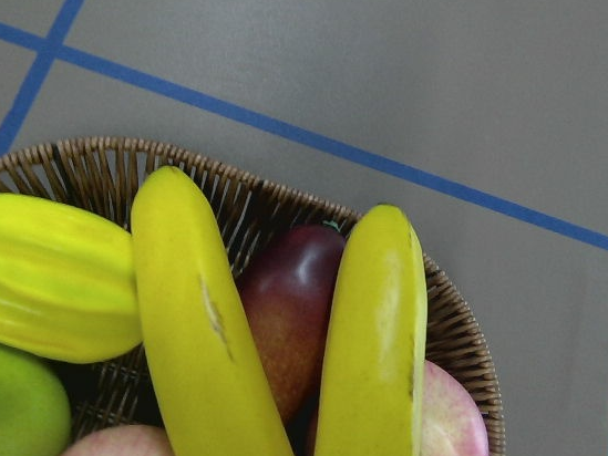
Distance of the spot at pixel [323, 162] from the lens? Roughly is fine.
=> About 32 centimeters.
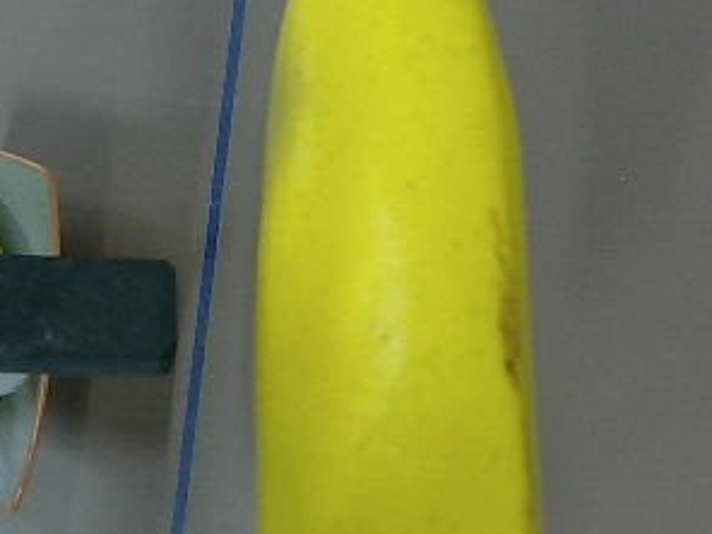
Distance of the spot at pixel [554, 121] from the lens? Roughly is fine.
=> About 48 centimeters.
